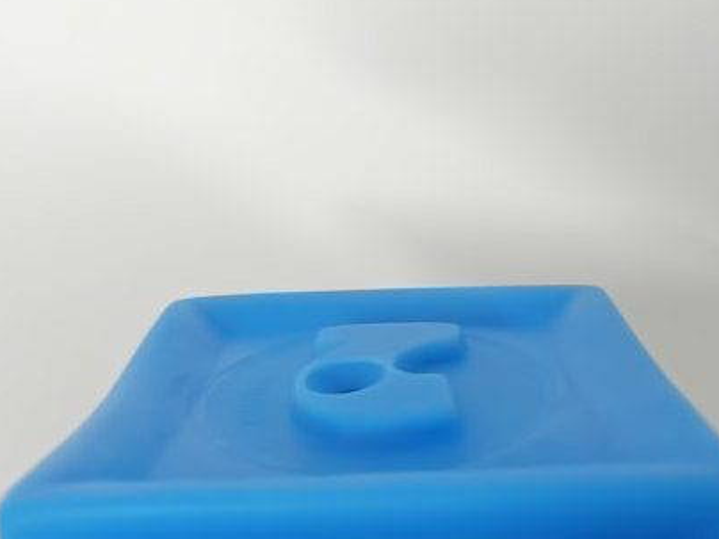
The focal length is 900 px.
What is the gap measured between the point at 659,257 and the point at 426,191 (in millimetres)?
49

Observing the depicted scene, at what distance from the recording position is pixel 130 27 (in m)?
0.18

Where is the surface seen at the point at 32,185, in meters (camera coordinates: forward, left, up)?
(0.184, 0.064, 0.016)

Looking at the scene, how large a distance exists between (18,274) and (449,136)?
9.2 centimetres

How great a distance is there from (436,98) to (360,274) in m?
0.04

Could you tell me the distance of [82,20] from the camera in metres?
0.18

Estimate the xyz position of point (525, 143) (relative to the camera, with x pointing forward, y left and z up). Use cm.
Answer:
(17.7, -3.3, 2.5)

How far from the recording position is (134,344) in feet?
0.62

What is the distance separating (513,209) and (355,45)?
1.74 inches

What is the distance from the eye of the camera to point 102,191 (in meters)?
0.18

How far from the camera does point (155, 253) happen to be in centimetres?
18.6

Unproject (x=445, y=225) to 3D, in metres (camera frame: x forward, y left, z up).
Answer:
(0.182, -0.017, 0.009)

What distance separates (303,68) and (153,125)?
0.03m

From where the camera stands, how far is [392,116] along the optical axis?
17.8 cm

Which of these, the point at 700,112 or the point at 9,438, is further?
the point at 9,438

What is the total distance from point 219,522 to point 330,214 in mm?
119

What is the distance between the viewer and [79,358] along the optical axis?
7.56 inches

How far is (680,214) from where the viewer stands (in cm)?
17.9

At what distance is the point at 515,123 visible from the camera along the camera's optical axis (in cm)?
17.7
